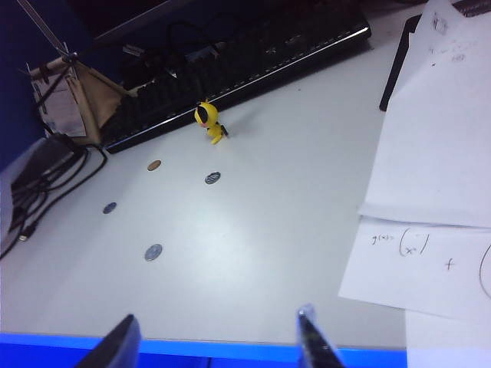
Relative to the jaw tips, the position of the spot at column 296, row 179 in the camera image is higher.
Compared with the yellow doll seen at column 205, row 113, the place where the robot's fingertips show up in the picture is lower.
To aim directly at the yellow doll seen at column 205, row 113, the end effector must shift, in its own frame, down.
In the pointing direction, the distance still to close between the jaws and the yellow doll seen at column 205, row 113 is 34 centimeters.
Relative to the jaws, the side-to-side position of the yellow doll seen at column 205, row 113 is 5 centimeters to the left.
